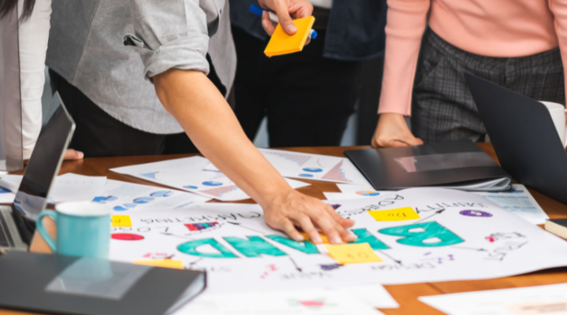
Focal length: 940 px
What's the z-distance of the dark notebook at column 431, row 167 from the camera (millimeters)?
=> 1714
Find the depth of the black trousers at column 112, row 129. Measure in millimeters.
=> 1769
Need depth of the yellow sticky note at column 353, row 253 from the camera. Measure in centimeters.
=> 135.8
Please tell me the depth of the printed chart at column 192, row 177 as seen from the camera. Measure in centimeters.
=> 169.1
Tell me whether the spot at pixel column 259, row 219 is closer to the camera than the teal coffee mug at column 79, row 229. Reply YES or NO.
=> NO
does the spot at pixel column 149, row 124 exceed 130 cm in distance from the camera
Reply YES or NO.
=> YES
